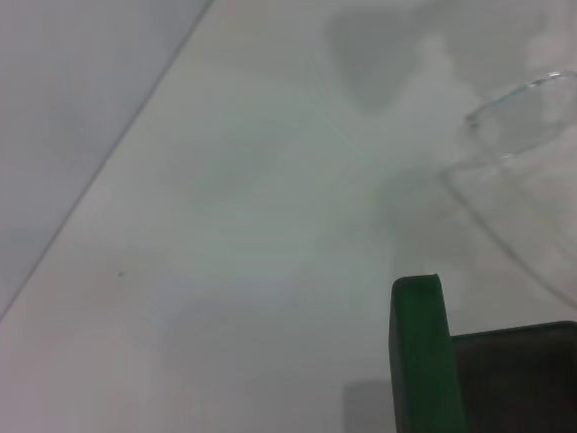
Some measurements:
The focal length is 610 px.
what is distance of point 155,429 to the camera around 0.342 metres
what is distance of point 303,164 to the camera around 0.405 metres
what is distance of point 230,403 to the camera around 0.337 metres
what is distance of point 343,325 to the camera around 0.339 metres
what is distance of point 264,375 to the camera around 0.339 metres
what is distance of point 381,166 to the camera around 0.386 metres
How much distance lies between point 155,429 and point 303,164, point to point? around 0.185 metres
